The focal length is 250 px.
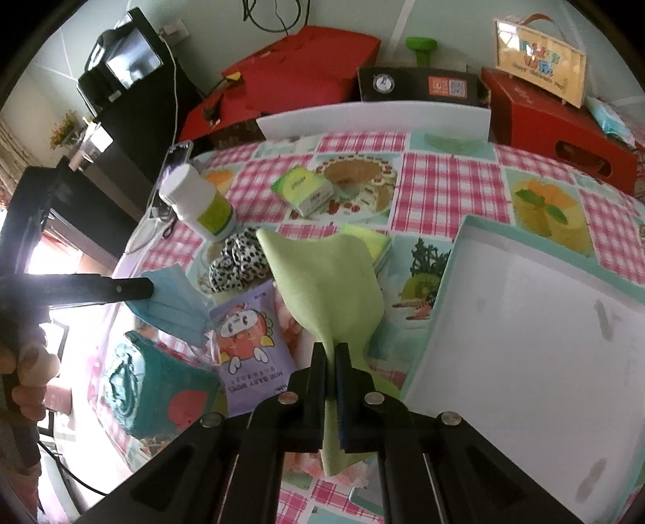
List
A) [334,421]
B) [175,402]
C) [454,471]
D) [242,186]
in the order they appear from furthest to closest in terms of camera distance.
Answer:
[242,186] → [175,402] → [334,421] → [454,471]

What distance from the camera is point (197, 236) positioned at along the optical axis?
1.040ft

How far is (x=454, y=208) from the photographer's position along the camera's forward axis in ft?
0.70

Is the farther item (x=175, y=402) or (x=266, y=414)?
(x=175, y=402)

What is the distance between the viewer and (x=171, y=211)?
364 millimetres

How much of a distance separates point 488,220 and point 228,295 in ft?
0.85

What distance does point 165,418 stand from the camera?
0.466 ft

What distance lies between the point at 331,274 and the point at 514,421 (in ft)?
0.57

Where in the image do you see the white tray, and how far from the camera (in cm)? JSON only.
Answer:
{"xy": [455, 258], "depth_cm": 18.0}

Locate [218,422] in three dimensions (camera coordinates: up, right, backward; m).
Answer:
(-0.044, -0.034, -0.064)

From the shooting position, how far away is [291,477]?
0.15 meters

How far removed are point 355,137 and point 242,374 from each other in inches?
12.65

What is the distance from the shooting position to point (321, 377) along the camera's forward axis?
9.2 centimetres

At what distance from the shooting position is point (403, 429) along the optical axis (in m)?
0.06

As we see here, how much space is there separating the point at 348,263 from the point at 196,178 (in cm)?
19.8

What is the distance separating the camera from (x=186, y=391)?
16.6 cm

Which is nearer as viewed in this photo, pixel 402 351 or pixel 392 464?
pixel 392 464

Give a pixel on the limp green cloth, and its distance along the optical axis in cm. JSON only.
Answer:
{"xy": [326, 281], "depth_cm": 14.9}

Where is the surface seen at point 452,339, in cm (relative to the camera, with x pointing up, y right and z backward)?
(-4.1, 9.3, -16.4)
